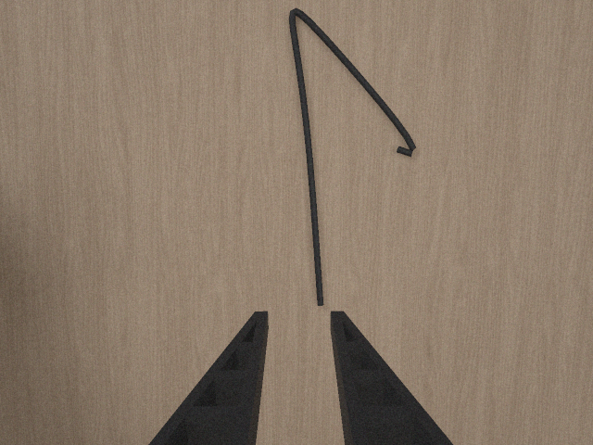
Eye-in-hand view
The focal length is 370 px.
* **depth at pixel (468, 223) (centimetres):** 34.2
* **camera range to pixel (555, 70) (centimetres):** 32.3
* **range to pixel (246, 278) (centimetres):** 36.1
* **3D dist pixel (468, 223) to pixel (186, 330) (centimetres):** 29.4
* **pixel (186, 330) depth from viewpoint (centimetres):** 37.1
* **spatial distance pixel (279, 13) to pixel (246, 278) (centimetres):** 24.9
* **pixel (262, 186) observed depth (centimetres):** 35.0
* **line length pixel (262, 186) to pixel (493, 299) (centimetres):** 24.5
